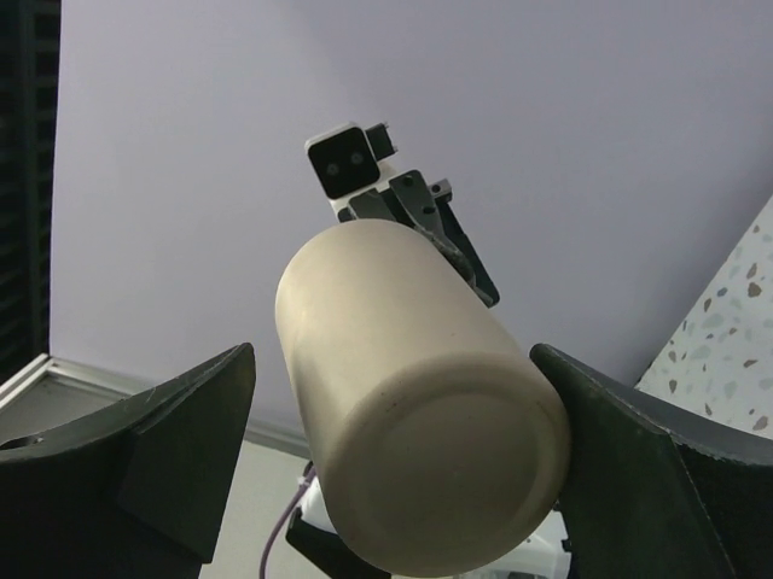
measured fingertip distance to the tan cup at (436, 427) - 53mm
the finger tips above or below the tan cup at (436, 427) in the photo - above
